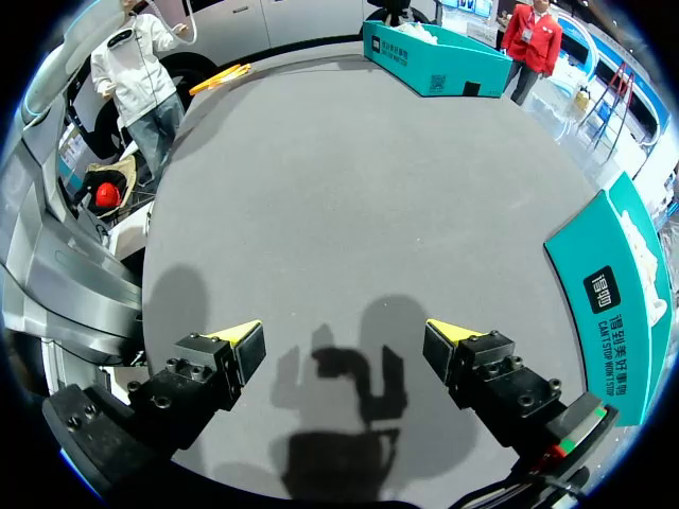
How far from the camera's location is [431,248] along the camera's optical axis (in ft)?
0.828

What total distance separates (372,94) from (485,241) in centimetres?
38.8

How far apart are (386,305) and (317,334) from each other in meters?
0.078

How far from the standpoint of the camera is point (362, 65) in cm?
51.9

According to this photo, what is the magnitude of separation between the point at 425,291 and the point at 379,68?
628 mm

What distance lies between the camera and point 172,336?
22.1cm

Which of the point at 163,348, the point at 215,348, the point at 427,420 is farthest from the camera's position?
the point at 163,348

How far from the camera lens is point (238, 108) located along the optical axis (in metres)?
0.448

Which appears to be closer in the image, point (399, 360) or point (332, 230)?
point (399, 360)

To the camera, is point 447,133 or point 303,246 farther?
point 447,133

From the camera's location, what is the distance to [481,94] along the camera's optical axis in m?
0.412

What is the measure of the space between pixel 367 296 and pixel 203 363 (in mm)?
191

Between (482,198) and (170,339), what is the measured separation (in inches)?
19.06

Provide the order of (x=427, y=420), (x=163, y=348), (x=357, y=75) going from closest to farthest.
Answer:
1. (x=427, y=420)
2. (x=163, y=348)
3. (x=357, y=75)

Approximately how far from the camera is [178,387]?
0.046 m

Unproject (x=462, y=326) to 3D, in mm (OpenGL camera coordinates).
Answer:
(132, -88, -209)

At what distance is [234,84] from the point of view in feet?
1.804

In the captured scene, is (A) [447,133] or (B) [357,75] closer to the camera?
(A) [447,133]

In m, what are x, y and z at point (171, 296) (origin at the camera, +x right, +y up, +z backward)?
(-0.242, -0.073, -0.247)

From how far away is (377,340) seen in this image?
0.699ft

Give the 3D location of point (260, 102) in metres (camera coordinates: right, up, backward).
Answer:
(-0.200, 0.353, -0.448)

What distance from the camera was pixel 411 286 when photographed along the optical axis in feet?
0.771

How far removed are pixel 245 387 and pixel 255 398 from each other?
0.053 ft
